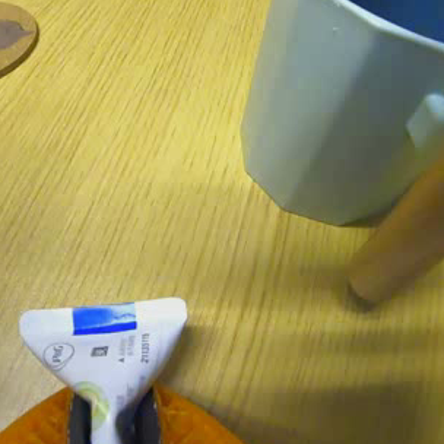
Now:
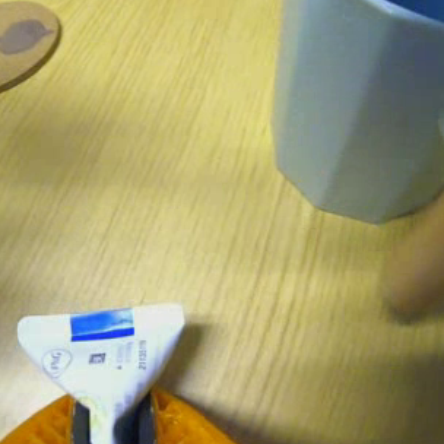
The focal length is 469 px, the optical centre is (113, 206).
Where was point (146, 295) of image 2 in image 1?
[122, 288]
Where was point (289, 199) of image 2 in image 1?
[258, 200]
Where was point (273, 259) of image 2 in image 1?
[243, 256]
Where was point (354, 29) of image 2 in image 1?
[339, 38]
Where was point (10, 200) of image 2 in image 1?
out of view
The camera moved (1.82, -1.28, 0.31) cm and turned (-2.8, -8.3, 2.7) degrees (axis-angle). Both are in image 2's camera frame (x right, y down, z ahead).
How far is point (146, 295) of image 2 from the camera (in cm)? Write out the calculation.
In image 1: (122, 288)
Lens distortion: too large to triangulate
Estimated depth ≈ 17.7 cm
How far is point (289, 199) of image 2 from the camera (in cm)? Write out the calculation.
In image 1: (258, 200)
Lens distortion: too large to triangulate
Estimated depth ≈ 18.4 cm
